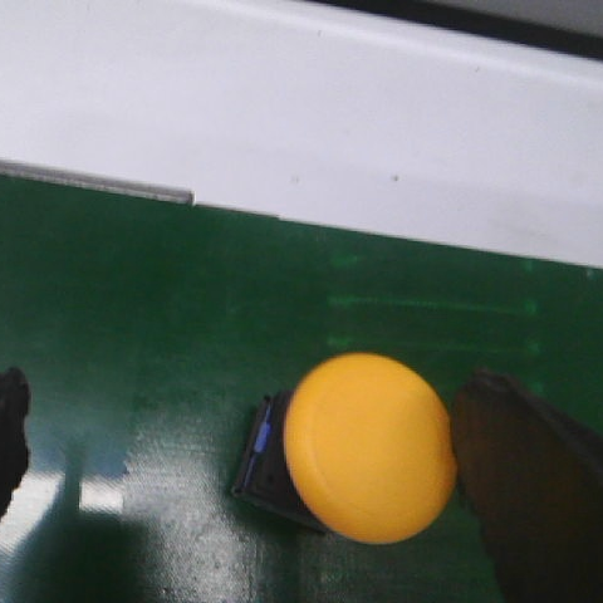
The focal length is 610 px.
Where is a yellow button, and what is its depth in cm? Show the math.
Location: (371, 445)
Opposite edges: (369, 353), (369, 543)
Span in the image = 543 − 353 = 190 px
Real span ≈ 3.6 cm
Distance from the camera = focal length × real span / span in the image = 610 × 3.6 / 190 = 11.6 cm
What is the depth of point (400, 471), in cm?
11.7
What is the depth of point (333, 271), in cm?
22.6
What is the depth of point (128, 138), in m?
0.31
